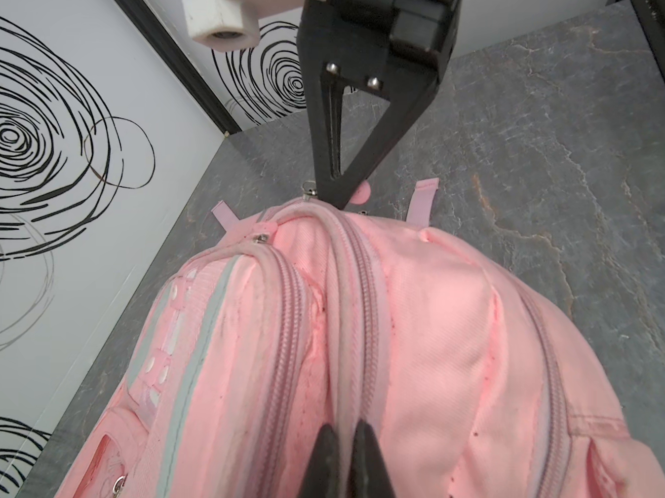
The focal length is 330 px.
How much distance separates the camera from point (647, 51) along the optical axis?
0.329 m

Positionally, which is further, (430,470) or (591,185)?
(591,185)

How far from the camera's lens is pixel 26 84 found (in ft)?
1.667

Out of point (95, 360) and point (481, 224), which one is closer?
point (481, 224)

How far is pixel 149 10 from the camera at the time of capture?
636 mm

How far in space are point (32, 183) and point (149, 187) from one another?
0.549 ft

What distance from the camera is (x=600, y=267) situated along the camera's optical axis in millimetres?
245

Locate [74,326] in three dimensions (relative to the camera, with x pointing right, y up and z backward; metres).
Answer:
(-0.403, -0.114, -0.535)

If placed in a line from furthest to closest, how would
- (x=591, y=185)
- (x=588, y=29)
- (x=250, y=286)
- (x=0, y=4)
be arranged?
(x=0, y=4) → (x=588, y=29) → (x=591, y=185) → (x=250, y=286)

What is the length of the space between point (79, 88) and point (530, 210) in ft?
2.260

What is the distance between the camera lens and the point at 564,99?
0.349 meters

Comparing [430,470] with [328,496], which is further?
[430,470]

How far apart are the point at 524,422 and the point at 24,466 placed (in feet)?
2.137

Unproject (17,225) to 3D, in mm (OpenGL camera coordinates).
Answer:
(-449, 31, -491)

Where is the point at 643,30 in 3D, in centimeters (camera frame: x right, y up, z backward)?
(34.2, 22.5, -34.8)

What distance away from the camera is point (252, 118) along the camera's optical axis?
78.0 cm

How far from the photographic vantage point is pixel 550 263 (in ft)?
0.868

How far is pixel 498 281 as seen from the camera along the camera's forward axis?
142 mm

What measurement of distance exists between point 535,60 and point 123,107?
66.8 cm

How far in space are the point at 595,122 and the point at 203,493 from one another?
0.411 m

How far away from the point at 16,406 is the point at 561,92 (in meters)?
0.793

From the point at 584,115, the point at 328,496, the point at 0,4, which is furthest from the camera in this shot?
the point at 0,4

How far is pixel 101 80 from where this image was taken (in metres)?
0.590
